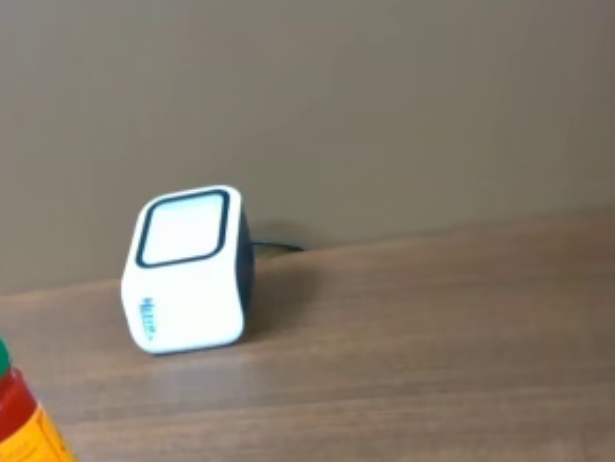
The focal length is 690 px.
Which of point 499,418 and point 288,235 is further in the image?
point 288,235

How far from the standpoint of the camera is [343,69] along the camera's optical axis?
0.57 meters

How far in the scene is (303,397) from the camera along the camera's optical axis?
1.421ft

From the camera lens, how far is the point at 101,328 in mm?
586

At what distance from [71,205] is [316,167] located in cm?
23.7

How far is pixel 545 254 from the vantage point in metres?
0.54

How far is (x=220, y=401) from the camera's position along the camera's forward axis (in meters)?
0.45

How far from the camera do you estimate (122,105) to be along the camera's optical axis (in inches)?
24.00

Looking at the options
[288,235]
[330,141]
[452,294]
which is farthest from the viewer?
[288,235]

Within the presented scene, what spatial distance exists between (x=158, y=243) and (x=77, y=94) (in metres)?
0.17

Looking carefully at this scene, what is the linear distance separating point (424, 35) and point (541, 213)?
187 mm

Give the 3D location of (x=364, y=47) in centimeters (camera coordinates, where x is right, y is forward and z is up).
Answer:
(4.7, 56.4, 14.7)

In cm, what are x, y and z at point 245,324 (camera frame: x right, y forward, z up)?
(-4.8, 53.6, -7.3)

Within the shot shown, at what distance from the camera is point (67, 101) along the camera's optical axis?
0.61 m

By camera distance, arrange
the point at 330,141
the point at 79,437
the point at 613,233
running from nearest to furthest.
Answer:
the point at 79,437
the point at 613,233
the point at 330,141

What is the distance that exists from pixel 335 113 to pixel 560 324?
257 mm

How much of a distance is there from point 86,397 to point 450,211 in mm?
340

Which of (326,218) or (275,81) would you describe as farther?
(326,218)

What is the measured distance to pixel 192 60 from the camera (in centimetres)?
58.6

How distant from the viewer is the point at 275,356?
19.14 inches

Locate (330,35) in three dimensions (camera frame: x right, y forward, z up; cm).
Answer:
(1.9, 56.3, 15.7)

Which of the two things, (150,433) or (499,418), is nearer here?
(499,418)

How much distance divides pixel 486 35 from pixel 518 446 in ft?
1.09
